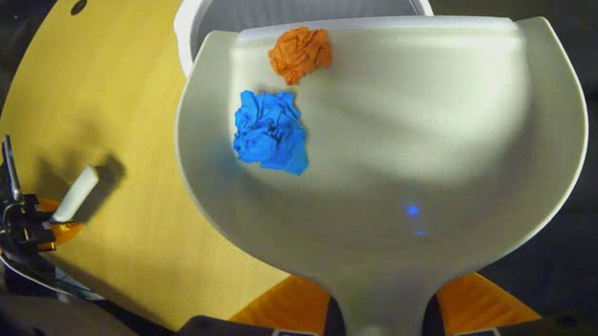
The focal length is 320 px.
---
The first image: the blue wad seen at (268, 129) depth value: 0.176 m
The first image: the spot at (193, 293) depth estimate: 0.465 m
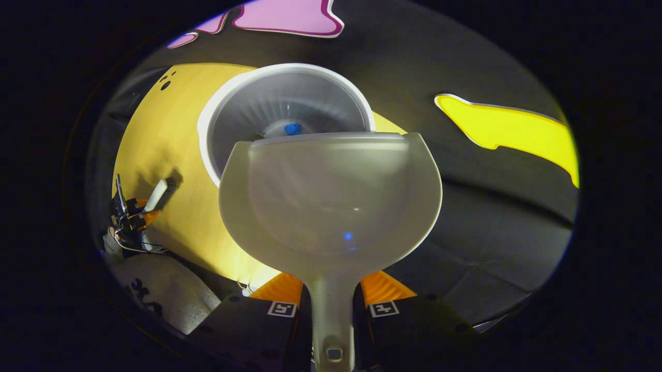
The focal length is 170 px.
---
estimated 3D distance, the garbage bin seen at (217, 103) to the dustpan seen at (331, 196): 0.211 m
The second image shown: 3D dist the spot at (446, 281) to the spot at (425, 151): 0.671 m
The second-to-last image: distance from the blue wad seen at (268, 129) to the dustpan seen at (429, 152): 0.093 m
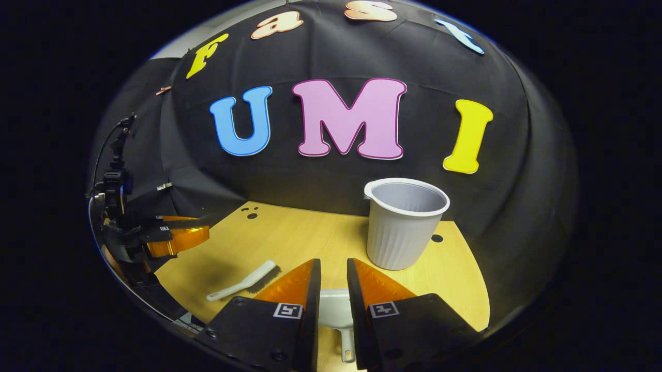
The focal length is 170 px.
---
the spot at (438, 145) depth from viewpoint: 0.459 m
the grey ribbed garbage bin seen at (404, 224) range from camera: 0.334 m
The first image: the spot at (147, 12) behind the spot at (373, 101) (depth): 0.354 m
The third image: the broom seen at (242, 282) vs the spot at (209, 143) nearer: The broom seen at (242, 282)
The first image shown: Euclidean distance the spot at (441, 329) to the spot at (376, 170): 0.105 m
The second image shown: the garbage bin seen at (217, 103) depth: 0.154 m
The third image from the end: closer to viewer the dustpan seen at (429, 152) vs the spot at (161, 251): The dustpan seen at (429, 152)
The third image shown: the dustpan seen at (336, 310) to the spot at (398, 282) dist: 0.190 m
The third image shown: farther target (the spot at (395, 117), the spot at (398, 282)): The spot at (395, 117)
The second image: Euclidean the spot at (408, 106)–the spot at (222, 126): 0.320 m
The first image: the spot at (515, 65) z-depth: 0.135 m
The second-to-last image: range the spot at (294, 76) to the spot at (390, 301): 0.302 m
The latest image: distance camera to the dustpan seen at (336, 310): 0.298 m
